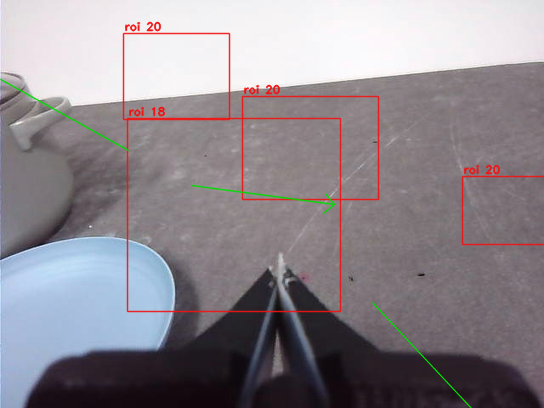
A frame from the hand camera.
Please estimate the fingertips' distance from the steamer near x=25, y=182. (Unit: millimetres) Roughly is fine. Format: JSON {"value_mm": 303}
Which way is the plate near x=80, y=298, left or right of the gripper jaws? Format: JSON {"value": "left"}
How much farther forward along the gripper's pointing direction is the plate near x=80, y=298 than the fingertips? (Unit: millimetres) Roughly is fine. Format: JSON {"value_mm": 139}
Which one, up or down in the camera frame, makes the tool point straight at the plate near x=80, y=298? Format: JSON {"value": "down"}
